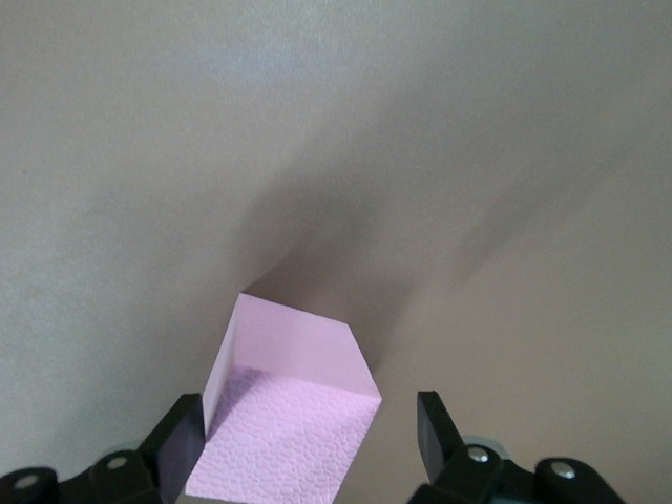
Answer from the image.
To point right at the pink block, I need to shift 0.2 inches left and 0.5 inches up.
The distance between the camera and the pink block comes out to 5.6 inches.
